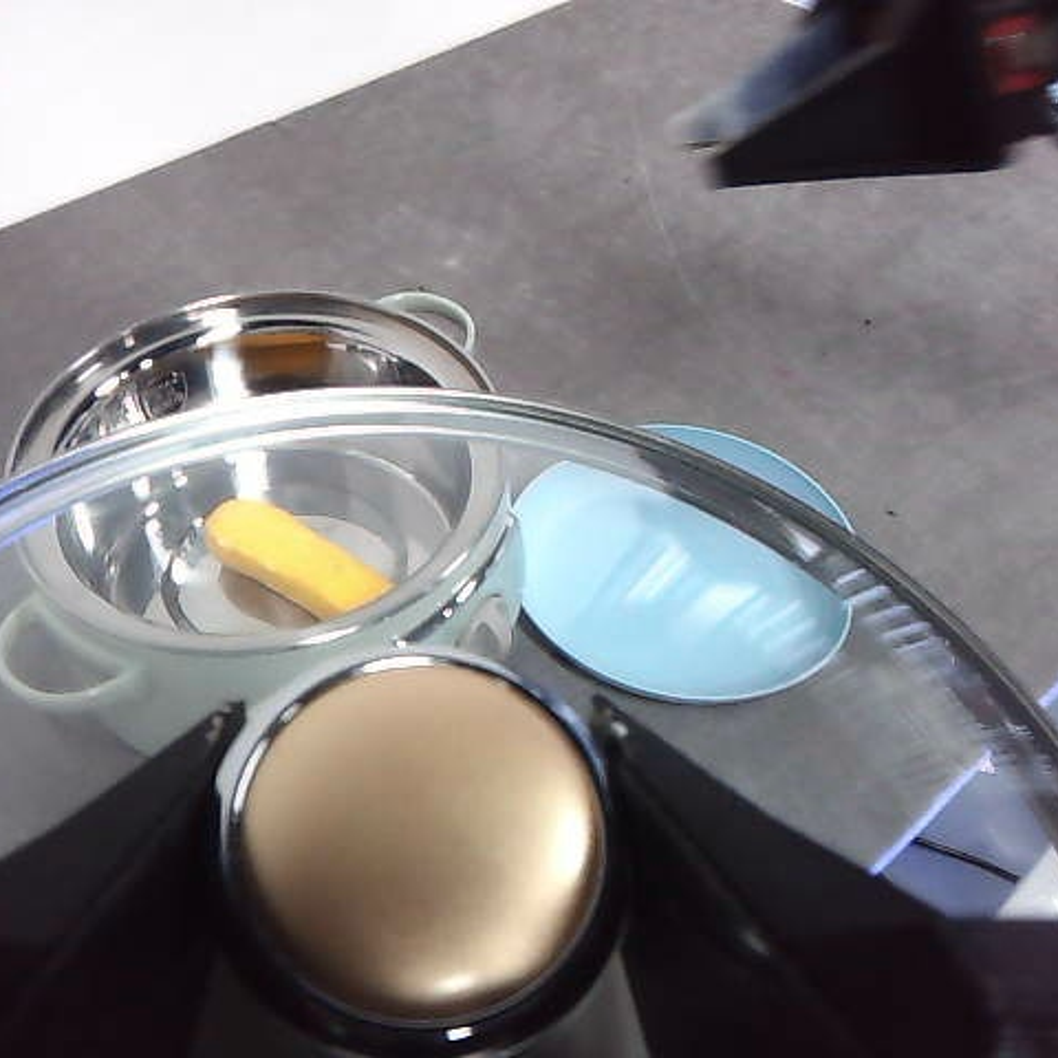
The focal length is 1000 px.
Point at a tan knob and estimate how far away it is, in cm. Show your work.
Position in the image: (426, 825)
Edges: (290, 960), (556, 722)
Size in pixels = sqrt((556 - 290)^2 + (960 - 722)^2) = 357 px
True size ≈ 3.5 cm
Distance from the camera = focal length * true size / size in pixels = 1000 * 3.5 / 357 = 9.8 cm
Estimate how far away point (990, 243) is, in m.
0.771
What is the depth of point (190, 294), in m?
0.771
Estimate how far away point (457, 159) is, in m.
0.880
